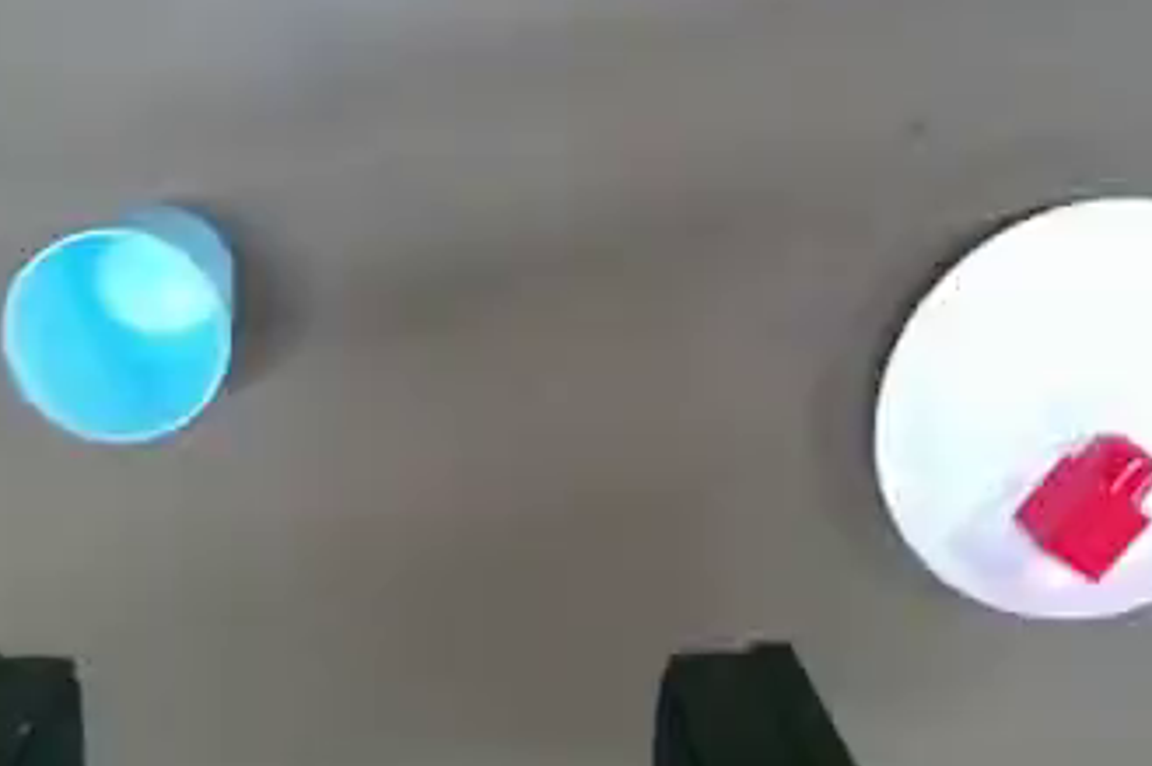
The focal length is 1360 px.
**Question:** Tell me the distance from the camera to the red block seen at (1090, 501). Report lengths in cm.
**Answer:** 55.7 cm.

**Question:** Check whether the width of the red block seen at (1090, 501) is under 10 cm. Write 1 for yes and 0 for no.
**Answer:** 1

